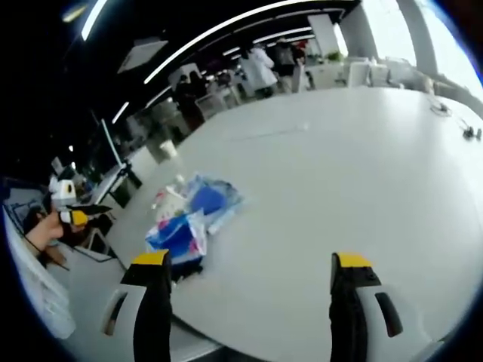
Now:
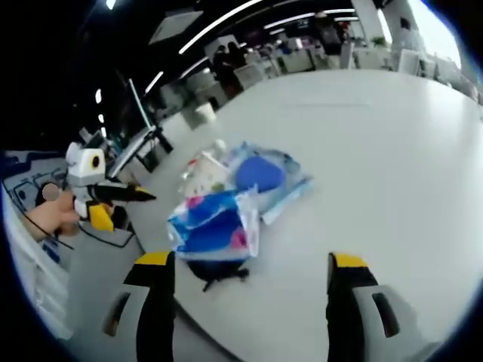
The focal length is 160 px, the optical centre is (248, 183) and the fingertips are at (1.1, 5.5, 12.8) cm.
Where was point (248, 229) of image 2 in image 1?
[197, 237]
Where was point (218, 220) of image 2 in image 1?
[178, 234]
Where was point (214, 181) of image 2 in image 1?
[176, 208]
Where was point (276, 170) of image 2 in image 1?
[220, 196]
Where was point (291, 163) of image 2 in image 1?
[231, 189]
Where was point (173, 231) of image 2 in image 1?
[149, 247]
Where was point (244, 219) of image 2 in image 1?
[194, 231]
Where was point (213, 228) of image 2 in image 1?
[175, 240]
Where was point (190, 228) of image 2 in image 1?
[161, 242]
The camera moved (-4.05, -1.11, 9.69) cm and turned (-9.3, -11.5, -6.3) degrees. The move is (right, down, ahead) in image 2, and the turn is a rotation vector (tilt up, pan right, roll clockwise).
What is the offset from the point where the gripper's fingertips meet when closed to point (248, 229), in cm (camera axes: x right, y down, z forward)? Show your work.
Match in image 1: (197, 237)
Lens distortion: too large to triangulate
Depth ≈ 17.3 cm
Right of the camera = (x − centre x) × depth ÷ focal length = (248 − 248) × 17.3 ÷ 160 = 0.0 cm
Down from the camera = (y − centre y) × depth ÷ focal length = (229 − 183) × 17.3 ÷ 160 = 5.0 cm
Offset = (right, down, depth) − fingertips = (0.0, 5.0, 17.3) − (1.1, 5.5, 12.8) = (-1.1, -0.5, 4.5) cm
Between the fingers? no
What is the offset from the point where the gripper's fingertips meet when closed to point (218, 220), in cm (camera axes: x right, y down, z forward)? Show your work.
Match in image 1: (178, 234)
Lens distortion: too large to triangulate
Depth ≈ 19.3 cm
Right of the camera ≈ -3.8 cm
Down from the camera ≈ 4.6 cm
Offset = (right, down, depth) − fingertips = (-3.8, 4.6, 19.3) − (1.1, 5.5, 12.8) = (-4.9, -0.9, 6.5) cm
Between the fingers? no
